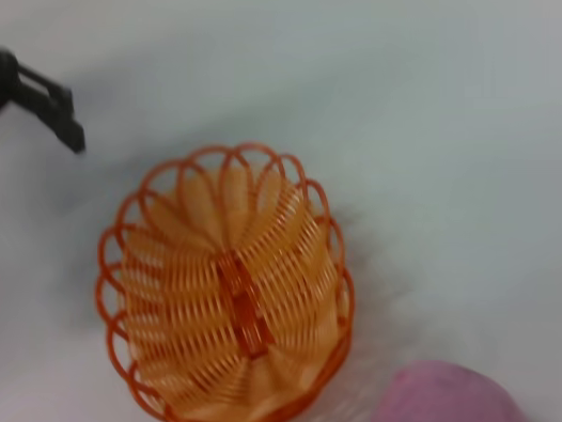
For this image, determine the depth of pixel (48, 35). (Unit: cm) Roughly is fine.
Pixel (48, 35) sits about 62 cm away.
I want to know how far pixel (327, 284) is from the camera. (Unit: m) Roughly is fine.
0.31 m.
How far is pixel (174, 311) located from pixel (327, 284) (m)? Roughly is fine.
About 0.08 m apart.
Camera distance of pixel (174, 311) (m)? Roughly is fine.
Approximately 0.34 m.
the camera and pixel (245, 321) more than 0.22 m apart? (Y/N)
Y
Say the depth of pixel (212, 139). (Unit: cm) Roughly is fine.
It's 45 cm away.
